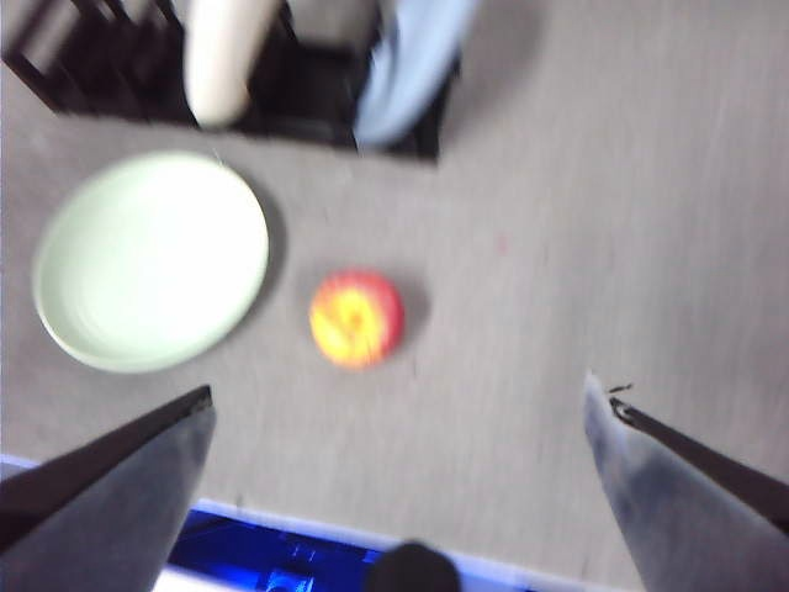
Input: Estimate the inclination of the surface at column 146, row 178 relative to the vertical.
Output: roughly 48 deg
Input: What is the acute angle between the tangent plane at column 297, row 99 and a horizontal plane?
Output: roughly 1 deg
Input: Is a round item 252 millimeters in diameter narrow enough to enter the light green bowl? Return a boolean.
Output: false
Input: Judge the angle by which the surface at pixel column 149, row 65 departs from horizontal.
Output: roughly 89 deg
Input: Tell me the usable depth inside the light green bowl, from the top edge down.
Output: roughly 23 millimeters
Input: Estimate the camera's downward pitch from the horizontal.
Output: roughly 69 deg
